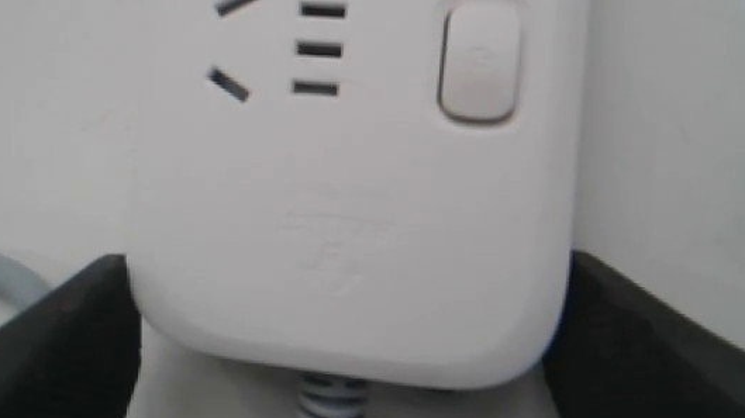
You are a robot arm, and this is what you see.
Input: Euclidean distance, fingertips → the strip at column 341, row 180 (millimeters)?
Output: 32 millimeters
